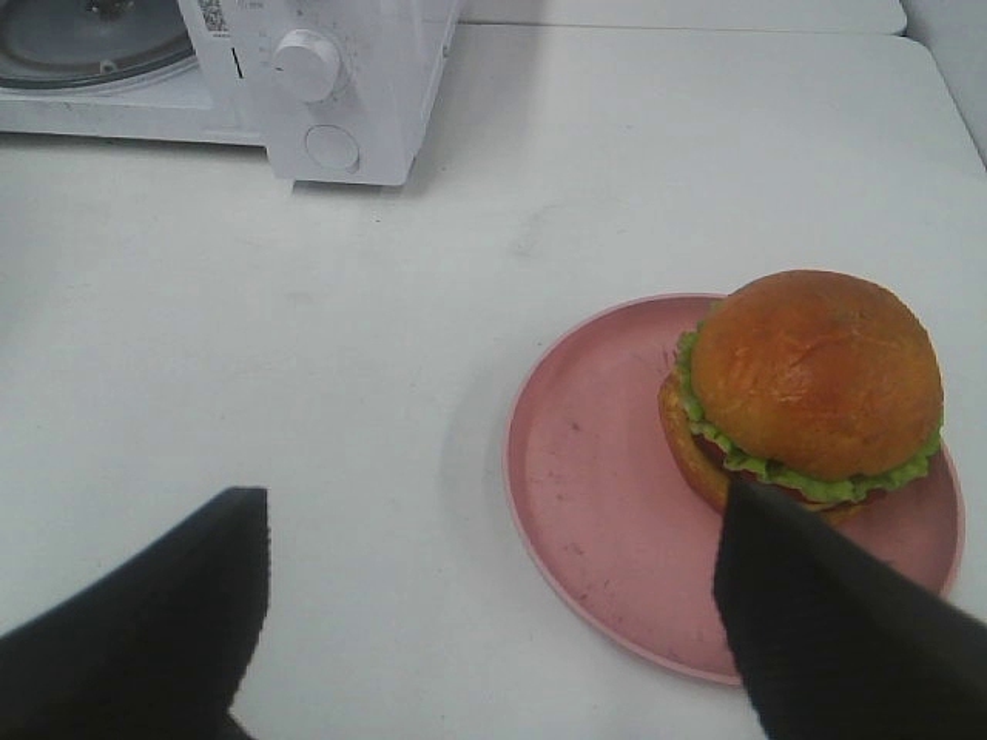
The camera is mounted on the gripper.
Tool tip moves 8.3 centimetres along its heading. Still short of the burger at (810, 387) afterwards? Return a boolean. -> True
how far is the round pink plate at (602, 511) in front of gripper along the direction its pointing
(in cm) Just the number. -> 22.1
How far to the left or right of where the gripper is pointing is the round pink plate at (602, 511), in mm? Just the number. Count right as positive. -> 58
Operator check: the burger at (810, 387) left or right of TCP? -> right
